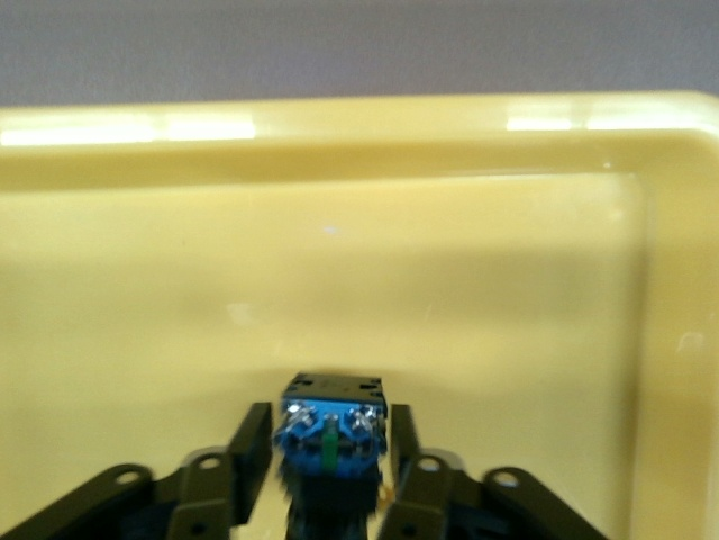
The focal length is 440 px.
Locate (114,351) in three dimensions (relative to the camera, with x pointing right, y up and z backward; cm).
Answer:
(-9.9, -3.2, -17.1)

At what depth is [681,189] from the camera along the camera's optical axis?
6.26 inches

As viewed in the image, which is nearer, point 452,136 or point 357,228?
point 452,136

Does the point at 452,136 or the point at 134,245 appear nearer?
the point at 452,136

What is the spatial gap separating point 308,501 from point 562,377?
0.375ft

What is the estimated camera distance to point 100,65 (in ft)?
0.52

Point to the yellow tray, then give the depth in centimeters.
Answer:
(337, 146), 14.2 centimeters

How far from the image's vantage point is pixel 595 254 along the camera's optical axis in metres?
0.17

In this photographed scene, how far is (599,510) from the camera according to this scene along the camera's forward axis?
0.631ft

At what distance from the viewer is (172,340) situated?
0.17m

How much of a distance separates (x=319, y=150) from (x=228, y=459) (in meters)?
0.10

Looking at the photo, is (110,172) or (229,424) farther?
(229,424)

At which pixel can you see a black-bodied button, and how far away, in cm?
(333, 433), 13.8 cm

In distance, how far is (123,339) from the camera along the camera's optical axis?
171 millimetres

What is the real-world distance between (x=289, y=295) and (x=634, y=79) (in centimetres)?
15.8

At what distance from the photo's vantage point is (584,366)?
18.2 cm

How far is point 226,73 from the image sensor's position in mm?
160

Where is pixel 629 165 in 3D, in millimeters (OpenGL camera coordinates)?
(101, 40, -162)

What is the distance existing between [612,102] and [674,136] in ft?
0.09
